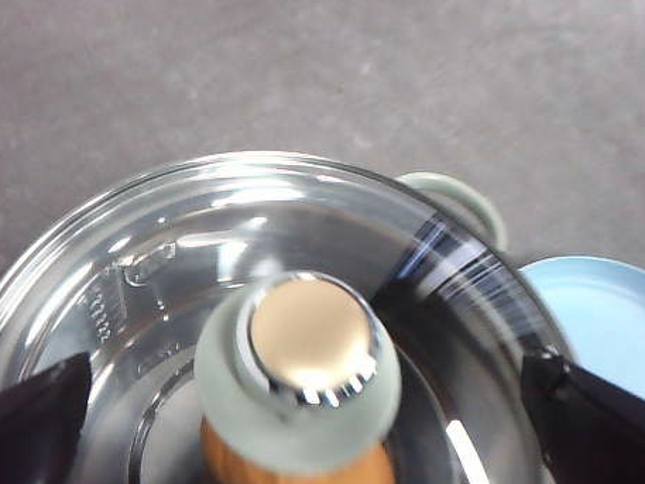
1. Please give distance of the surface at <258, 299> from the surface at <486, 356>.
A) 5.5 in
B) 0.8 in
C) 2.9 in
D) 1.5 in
A) 5.5 in
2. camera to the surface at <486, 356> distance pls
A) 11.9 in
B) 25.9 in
A) 11.9 in
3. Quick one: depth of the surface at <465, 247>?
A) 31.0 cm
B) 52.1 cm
A) 31.0 cm
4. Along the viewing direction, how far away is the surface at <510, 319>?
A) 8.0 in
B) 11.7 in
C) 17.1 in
B) 11.7 in
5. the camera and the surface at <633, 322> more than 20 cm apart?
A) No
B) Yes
B) Yes
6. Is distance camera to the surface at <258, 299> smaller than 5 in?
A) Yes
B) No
B) No
